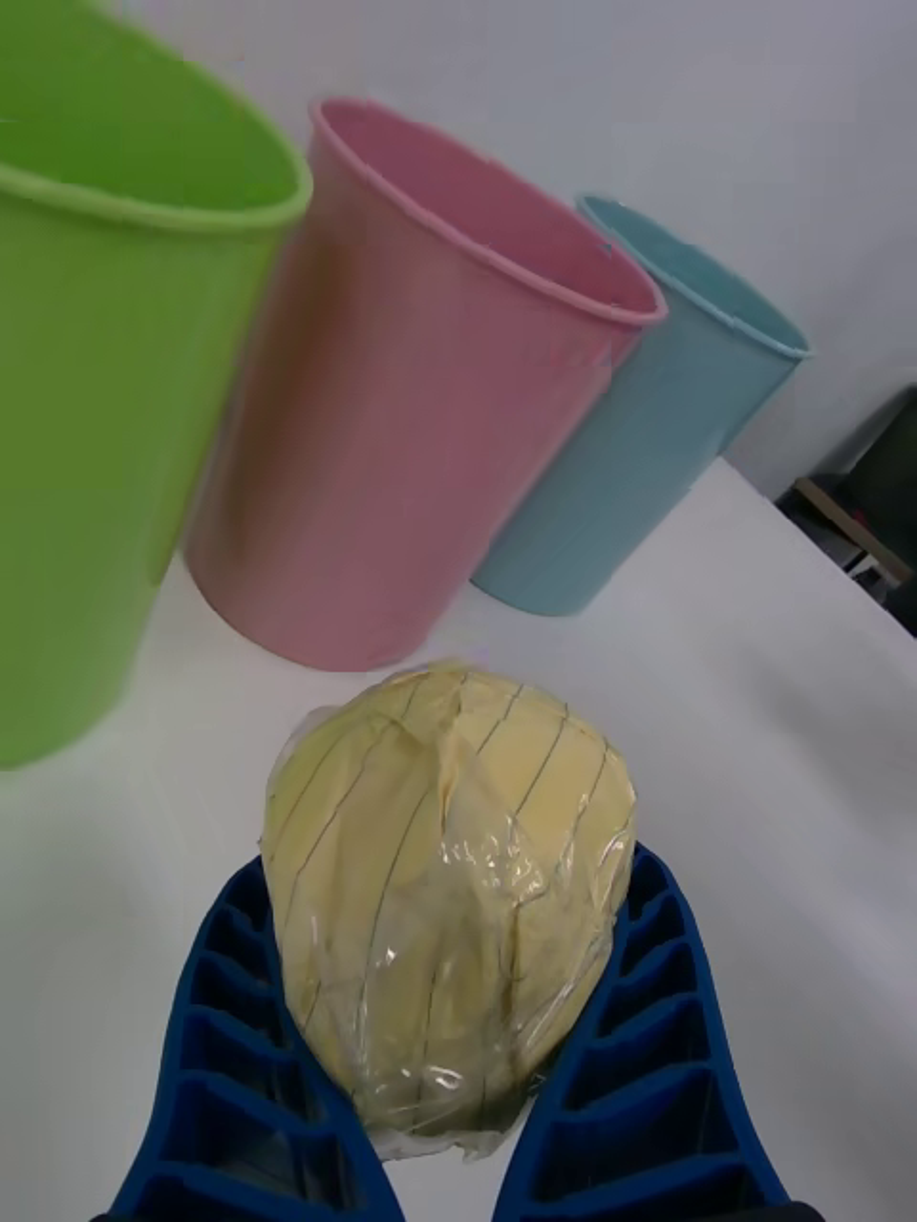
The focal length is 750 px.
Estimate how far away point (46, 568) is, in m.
0.215
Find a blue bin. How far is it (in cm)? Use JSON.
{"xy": [717, 350], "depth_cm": 38.1}
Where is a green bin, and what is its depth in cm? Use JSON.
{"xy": [138, 226], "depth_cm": 15.0}
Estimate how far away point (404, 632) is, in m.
0.394
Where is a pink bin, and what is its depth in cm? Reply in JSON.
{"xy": [425, 337], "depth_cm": 27.1}
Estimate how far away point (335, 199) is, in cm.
26.3
